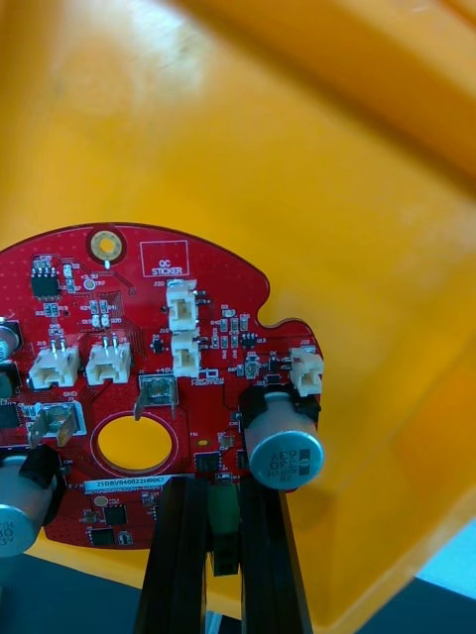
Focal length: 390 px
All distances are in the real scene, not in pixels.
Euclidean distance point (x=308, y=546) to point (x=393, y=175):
10 inches.
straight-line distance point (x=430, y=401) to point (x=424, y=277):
3 inches.
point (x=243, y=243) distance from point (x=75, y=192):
4 inches.
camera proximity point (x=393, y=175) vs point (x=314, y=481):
Point (x=393, y=175).
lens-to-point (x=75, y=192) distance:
8 inches.
